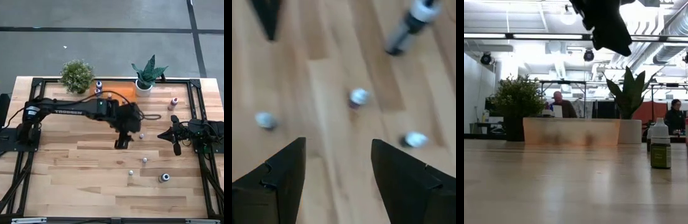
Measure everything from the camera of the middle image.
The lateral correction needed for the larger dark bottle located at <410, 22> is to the right.
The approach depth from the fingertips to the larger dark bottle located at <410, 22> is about 18.4 cm.
